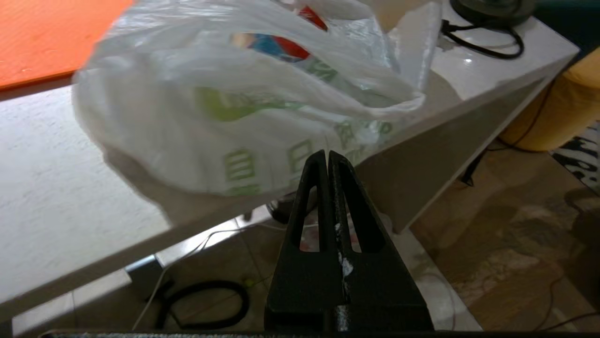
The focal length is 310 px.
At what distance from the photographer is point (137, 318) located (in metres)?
0.979

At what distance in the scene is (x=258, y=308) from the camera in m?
1.040

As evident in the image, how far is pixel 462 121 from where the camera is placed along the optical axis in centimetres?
68.3

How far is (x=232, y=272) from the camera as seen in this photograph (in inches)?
43.86
